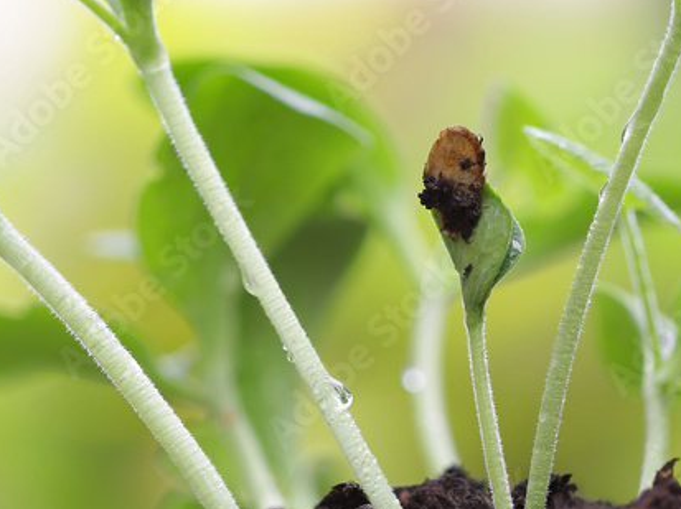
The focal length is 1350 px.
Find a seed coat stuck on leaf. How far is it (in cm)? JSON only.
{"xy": [455, 182], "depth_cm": 15.7}
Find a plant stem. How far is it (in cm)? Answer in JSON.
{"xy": [594, 262], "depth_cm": 16.6}
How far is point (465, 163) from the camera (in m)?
0.158
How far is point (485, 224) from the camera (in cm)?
15.9
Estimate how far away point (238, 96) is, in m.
0.240
